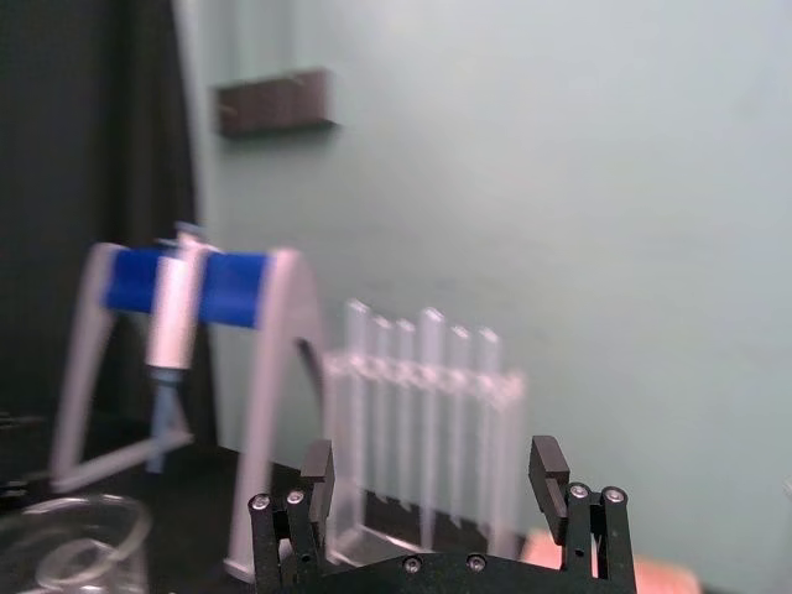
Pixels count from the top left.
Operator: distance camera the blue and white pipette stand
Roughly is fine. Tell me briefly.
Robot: Close to 42 cm.
